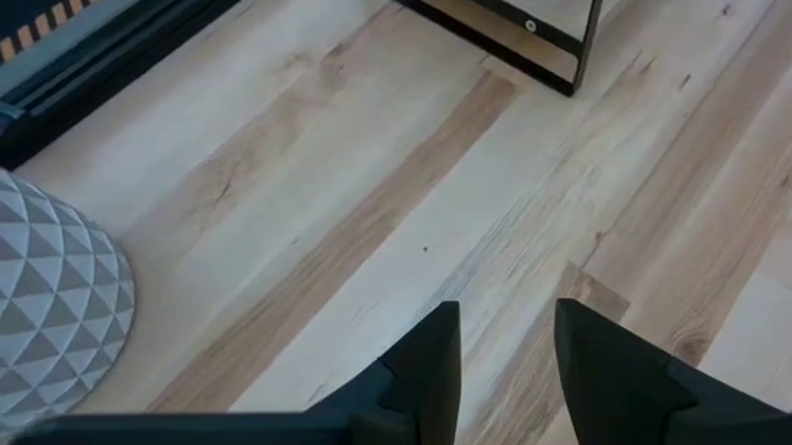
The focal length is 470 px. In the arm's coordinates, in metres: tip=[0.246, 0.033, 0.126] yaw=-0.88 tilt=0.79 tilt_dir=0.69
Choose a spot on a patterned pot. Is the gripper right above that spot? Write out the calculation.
Patterned pot: at (64, 268)
Going straight down, the gripper lands at: (484, 396)
Offset right in the image ≈ -0.196 m
Offset up in the image ≈ 0.050 m
Image right, in the arm's axes = (cos(yaw), sin(yaw)) = (cos(-0.88), sin(-0.88)) = (0.637, -0.771)
Image up, in the arm's axes = (-sin(yaw), cos(yaw)) = (0.771, 0.637)
Move = offset right × image right + offset up × image up = -0.196 × (0.637, -0.771) + 0.050 × (0.771, 0.637) = (-0.086, 0.183) m
Goal = tip + move = (0.246, 0.033) + (-0.086, 0.183) = (0.160, 0.216) m
Distance to move = √((-0.086)² + 0.183²) = 0.202 m
Lined up (within 0.02 m)? 0.202 ≥ 0.02, so no
